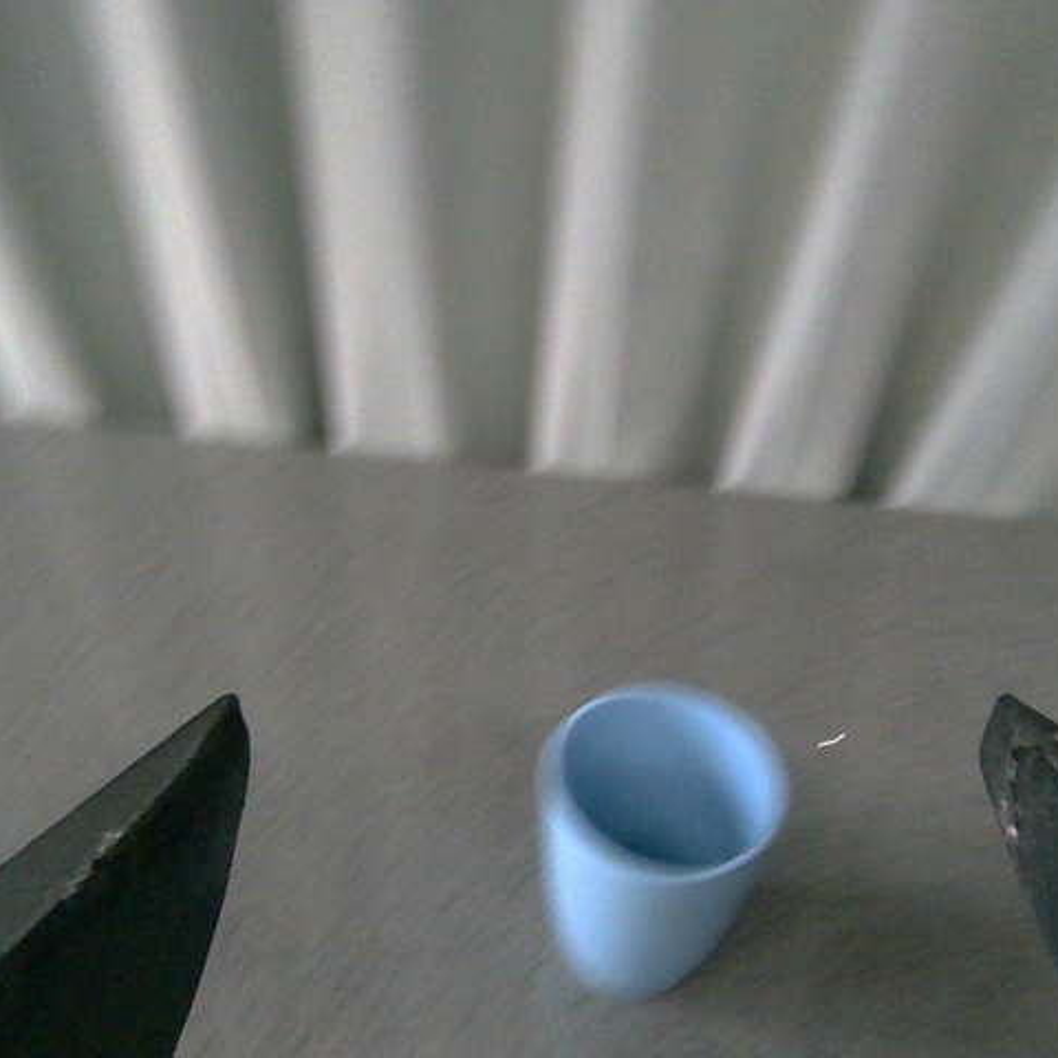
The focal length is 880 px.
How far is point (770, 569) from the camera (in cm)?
51.9
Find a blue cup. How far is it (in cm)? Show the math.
Pixel: (660, 783)
Endpoints: (654, 683), (676, 982)
Size in pixels = √((676 - 654)² + (982 - 683)²) = 300 px
True size ≈ 10.8 cm
Depth = focal length · true size / size in pixels = 880 · 10.8 / 300 = 31.7 cm
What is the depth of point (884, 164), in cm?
49.1
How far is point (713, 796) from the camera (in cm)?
31.9
